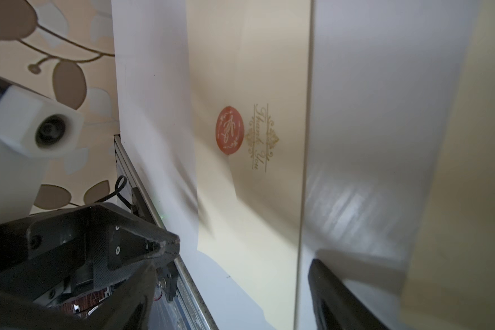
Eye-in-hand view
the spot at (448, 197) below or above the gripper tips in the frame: above
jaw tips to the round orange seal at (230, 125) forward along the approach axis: 6 centimetres
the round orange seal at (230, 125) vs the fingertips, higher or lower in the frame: higher
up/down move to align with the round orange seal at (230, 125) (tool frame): 5 centimetres up
